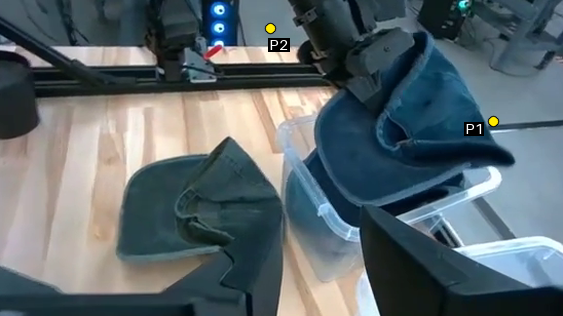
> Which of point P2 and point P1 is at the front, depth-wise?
point P1
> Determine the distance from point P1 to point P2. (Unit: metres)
1.95 meters
